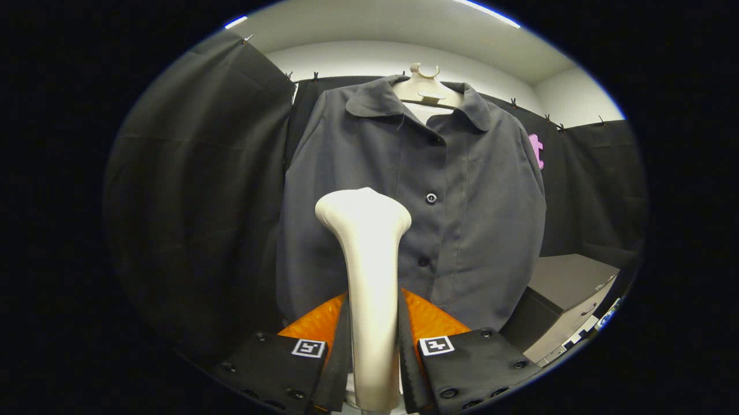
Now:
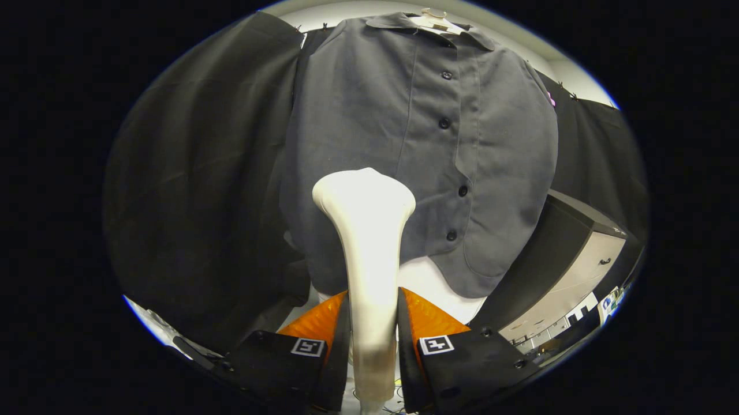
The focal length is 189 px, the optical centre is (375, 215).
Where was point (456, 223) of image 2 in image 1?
hidden
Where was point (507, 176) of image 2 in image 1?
[486, 290]
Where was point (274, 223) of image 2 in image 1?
[269, 294]
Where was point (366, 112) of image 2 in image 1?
hidden
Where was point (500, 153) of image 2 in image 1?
[480, 272]
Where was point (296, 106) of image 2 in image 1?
[280, 236]
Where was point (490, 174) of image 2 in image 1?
[468, 293]
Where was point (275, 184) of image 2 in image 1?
[269, 258]
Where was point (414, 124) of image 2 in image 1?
hidden
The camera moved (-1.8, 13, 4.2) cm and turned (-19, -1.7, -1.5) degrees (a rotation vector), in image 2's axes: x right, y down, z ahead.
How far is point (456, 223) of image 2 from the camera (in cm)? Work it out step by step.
In image 1: hidden, so can't triangulate
Depth by eye: about 26.0 cm
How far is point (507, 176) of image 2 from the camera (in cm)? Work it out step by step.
In image 1: (486, 290)
Lens distortion: too large to triangulate
Depth by eye: about 23.8 cm
